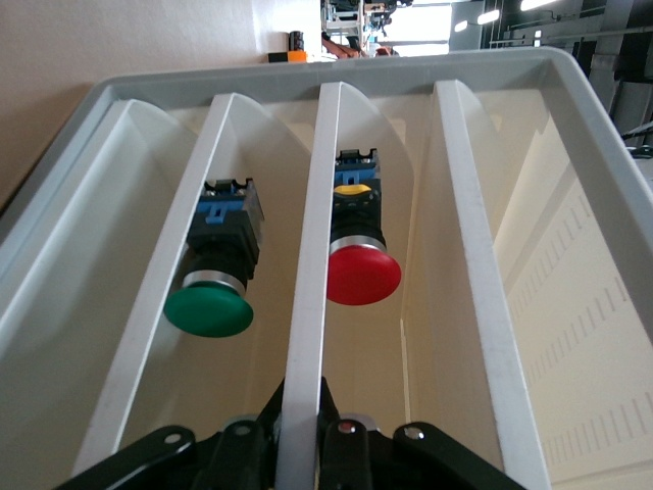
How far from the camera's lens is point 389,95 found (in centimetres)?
24.0

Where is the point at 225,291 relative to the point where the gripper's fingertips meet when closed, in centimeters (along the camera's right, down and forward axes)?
(-3.3, -4.5, 0.2)

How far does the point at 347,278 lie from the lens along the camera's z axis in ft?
0.553

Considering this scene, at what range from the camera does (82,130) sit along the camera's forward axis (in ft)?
0.736

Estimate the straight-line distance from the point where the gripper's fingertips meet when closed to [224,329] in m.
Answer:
0.046

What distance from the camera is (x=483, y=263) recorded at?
155 mm

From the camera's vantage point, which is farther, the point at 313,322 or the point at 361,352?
the point at 361,352

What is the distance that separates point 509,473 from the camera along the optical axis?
0.113 metres

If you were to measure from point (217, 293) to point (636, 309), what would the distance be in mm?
167

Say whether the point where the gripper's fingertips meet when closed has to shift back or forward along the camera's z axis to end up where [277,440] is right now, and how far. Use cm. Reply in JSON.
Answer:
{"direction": "back", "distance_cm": 3.7}

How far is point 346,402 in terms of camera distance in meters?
0.408

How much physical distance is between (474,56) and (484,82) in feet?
0.052

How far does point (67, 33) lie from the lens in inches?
8.93

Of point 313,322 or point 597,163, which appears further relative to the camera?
point 597,163

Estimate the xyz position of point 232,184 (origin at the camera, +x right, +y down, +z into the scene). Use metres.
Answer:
(-0.050, -0.033, 0.203)

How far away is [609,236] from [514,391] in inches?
3.61

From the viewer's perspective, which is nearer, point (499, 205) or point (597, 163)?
point (597, 163)

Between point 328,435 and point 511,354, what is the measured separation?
2.65 inches

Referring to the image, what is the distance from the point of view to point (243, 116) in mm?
242

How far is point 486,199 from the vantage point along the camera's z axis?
0.884 feet

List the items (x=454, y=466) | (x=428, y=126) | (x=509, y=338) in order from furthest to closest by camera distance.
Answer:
(x=428, y=126) > (x=509, y=338) > (x=454, y=466)

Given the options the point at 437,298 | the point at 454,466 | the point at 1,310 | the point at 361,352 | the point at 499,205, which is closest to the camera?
the point at 454,466

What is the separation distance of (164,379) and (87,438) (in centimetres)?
4.0

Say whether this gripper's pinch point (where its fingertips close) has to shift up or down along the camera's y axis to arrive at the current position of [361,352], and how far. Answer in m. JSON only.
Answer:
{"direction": "down", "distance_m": 0.048}

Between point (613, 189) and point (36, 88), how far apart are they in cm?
28.5

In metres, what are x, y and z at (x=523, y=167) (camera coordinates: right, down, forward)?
(0.129, -0.054, 0.261)

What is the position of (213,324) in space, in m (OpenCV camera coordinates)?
(-0.050, 0.032, 0.171)
